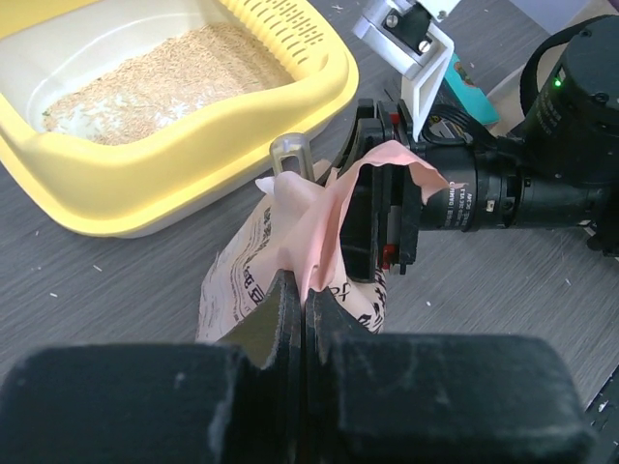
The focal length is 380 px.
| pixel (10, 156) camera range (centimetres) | 33 |
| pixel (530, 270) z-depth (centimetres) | 46 |
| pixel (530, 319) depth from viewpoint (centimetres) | 43 |
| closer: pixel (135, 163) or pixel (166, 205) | pixel (135, 163) |
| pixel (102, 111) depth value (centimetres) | 46 |
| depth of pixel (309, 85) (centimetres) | 38 |
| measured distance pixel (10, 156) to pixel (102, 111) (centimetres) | 16 |
